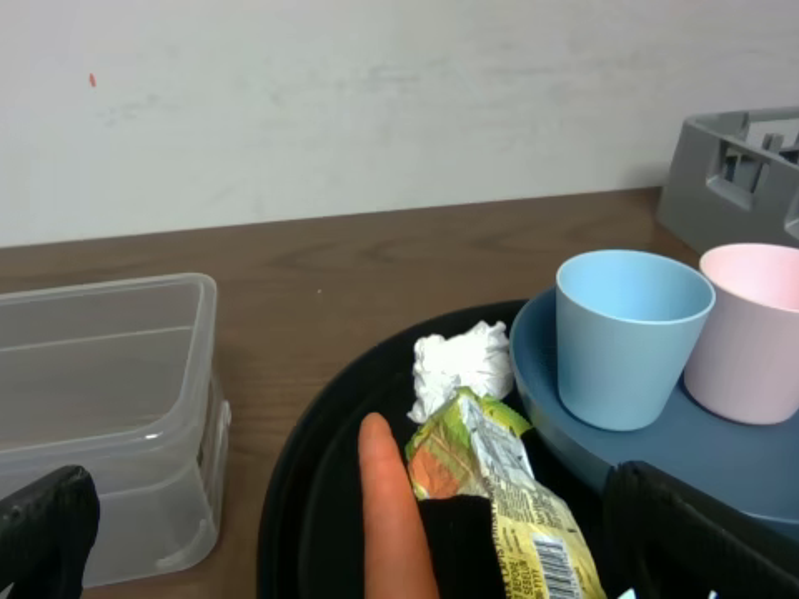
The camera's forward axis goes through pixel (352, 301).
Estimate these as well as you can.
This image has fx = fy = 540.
[request] What is the position of the orange carrot in centimetres, measured from the camera along the axes x right, y down, z forward?
[reply] (1.9, 11.2, 22.1)
